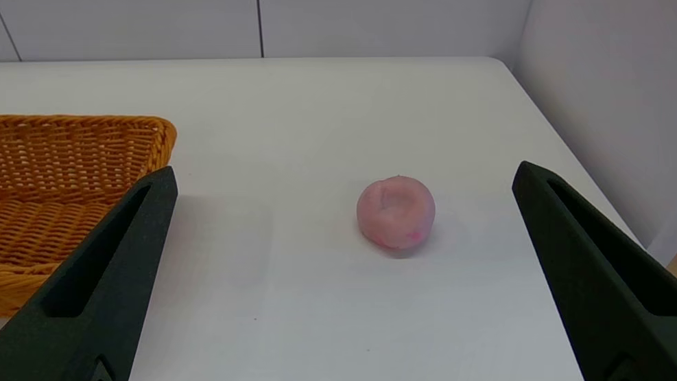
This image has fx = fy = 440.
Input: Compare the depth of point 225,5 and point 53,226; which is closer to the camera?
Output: point 53,226
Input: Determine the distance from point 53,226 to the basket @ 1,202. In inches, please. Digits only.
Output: 2.9
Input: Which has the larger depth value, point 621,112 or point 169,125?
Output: point 621,112
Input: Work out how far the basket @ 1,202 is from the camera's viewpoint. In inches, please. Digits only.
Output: 15.0
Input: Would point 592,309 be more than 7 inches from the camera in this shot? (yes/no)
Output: no
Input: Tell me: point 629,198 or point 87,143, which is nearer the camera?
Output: point 87,143
